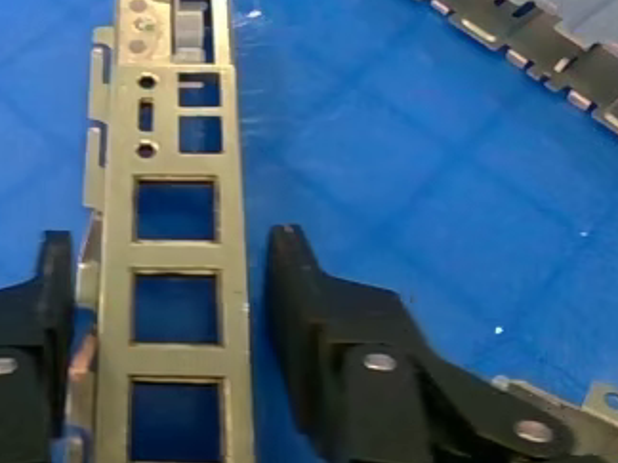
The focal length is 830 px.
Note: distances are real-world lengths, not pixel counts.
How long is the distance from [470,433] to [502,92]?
0.117 meters

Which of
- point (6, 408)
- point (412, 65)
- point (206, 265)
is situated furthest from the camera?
point (412, 65)

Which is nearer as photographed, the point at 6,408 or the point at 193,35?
the point at 6,408

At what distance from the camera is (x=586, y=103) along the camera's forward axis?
211 millimetres

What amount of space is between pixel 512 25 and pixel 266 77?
0.194 feet

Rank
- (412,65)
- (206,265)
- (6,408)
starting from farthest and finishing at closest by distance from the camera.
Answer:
(412,65)
(206,265)
(6,408)

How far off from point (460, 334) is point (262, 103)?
0.070 meters

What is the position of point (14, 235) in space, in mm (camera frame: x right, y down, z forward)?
(-62, 1, 169)

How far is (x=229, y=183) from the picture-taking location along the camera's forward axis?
16.2 centimetres

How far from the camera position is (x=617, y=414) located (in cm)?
16.1

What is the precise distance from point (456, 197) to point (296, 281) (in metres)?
0.059

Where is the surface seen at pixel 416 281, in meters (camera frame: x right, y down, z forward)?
(0.021, 0.010, 0.180)

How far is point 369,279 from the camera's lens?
17.8cm

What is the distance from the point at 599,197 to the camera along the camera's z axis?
0.654 ft

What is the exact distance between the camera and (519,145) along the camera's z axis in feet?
0.670

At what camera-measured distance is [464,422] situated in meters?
0.117

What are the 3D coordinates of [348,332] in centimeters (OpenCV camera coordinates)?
(0.5, 1.6, 13.2)

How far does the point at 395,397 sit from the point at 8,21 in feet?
0.473

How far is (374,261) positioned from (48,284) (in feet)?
0.236

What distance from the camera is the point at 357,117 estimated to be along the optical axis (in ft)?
0.663

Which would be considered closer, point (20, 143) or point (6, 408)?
point (6, 408)

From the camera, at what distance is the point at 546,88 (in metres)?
0.216

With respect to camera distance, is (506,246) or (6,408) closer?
(6,408)
